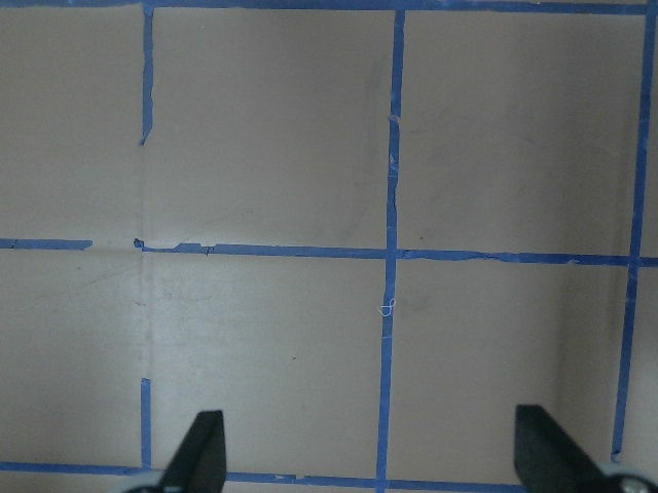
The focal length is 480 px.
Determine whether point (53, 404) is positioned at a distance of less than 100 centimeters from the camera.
Yep.
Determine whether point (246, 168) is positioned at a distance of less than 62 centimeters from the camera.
Yep.
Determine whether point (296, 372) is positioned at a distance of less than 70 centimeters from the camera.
Yep.
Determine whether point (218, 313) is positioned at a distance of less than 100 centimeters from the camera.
Yep.
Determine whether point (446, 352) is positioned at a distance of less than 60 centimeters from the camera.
Yep.
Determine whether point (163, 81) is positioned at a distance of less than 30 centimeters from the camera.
Nope.
